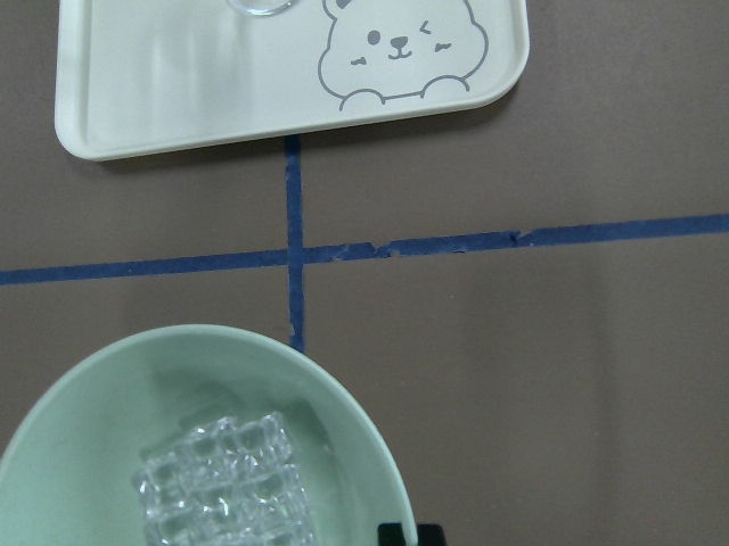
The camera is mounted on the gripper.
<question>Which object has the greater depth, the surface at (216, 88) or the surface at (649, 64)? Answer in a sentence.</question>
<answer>That would be the surface at (216, 88).</answer>
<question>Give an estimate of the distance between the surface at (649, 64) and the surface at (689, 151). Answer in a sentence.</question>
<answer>It's about 0.058 meters.</answer>
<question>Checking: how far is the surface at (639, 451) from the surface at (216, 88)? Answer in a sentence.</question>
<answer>It comes to 0.340 meters.</answer>
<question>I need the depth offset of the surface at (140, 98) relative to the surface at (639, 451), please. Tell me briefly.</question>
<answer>Just about 0.087 meters.</answer>
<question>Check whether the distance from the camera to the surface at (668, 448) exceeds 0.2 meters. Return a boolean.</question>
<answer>True</answer>
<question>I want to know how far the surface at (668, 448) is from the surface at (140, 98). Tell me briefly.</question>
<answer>Roughly 0.394 meters.</answer>
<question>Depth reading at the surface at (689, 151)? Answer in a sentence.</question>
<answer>That's 0.297 meters.</answer>
